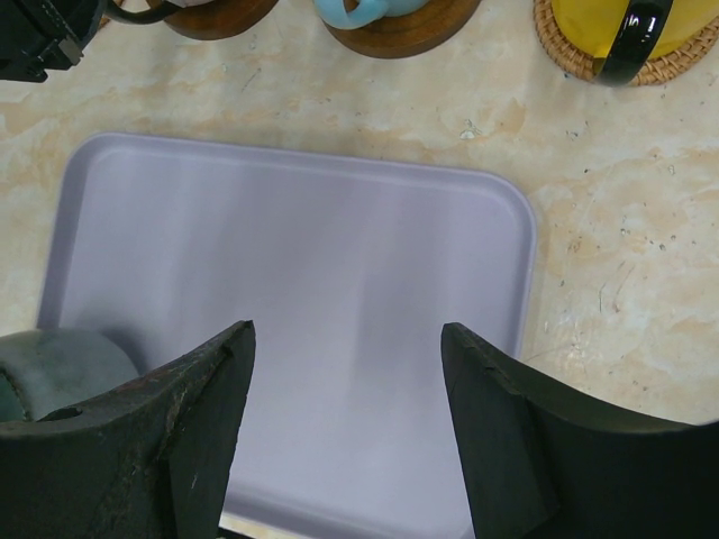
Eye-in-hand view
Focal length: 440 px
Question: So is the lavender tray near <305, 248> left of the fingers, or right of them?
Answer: Left.

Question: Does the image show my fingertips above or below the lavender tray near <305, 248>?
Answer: Below.

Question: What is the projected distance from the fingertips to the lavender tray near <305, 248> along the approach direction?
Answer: Approximately 10.5 cm.

